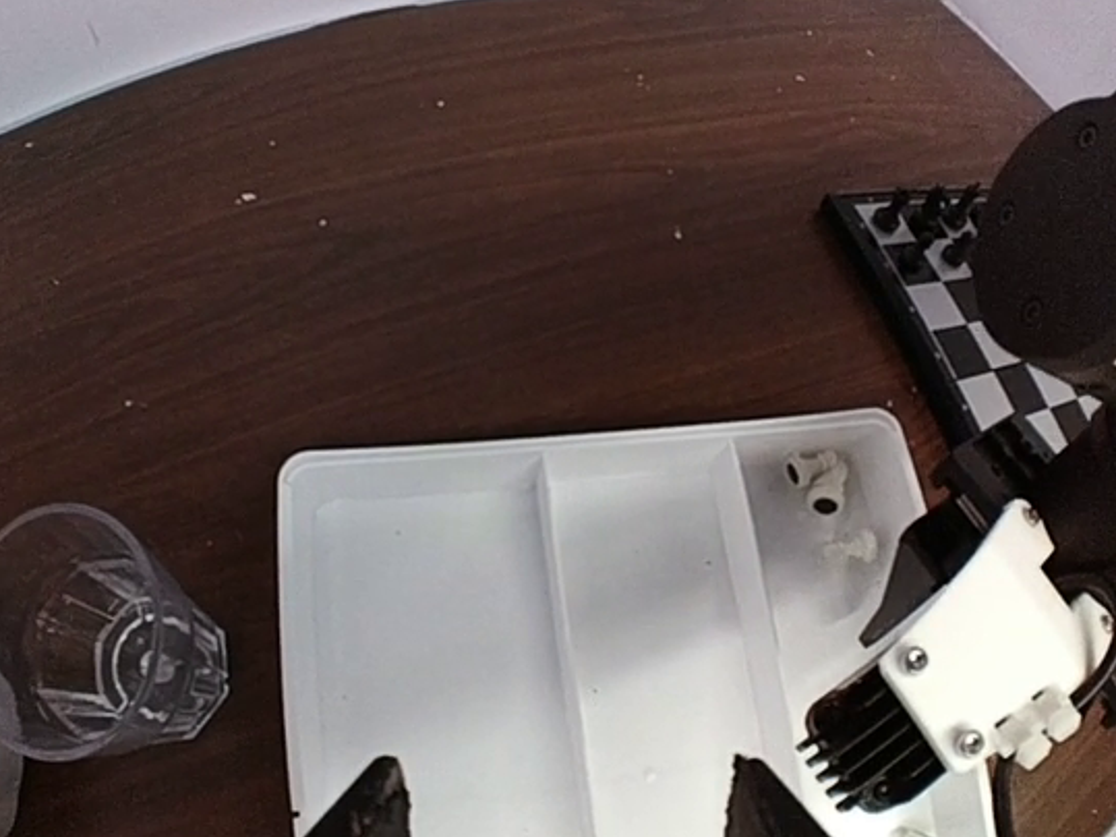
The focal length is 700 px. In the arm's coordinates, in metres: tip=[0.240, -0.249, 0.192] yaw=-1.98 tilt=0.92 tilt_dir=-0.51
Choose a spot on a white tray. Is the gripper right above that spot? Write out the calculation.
White tray: pixel (560, 624)
Where the gripper would land: (511, 782)
Offset right in the picture ≈ 0.019 m
Offset up in the picture ≈ 0.065 m
Picture right, in the arm's axes = (cos(yaw), sin(yaw)) = (cos(-1.98), sin(-1.98)) = (-0.398, -0.917)
Picture up, in the arm's axes = (-sin(yaw), cos(yaw)) = (0.917, -0.398)
Move = offset right × picture right + offset up × picture up = 0.019 × (-0.398, -0.917) + 0.065 × (0.917, -0.398) = (0.052, -0.043) m
Goal = tip + move = (0.240, -0.249) + (0.052, -0.043) = (0.292, -0.292) m
Length of the move = √(0.052² + (-0.043)²) = 0.067 m
Lined up (within 0.02 m)? 0.067 ≥ 0.02, so no
